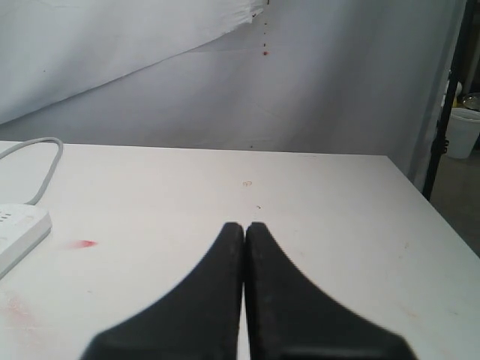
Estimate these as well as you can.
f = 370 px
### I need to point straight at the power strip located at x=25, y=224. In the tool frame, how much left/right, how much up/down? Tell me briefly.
It's 24.0 cm to the left and 13.7 cm down.

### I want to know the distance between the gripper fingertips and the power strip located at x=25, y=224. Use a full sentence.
The power strip located at x=25, y=224 sits 38.8 cm from the gripper's fingertips.

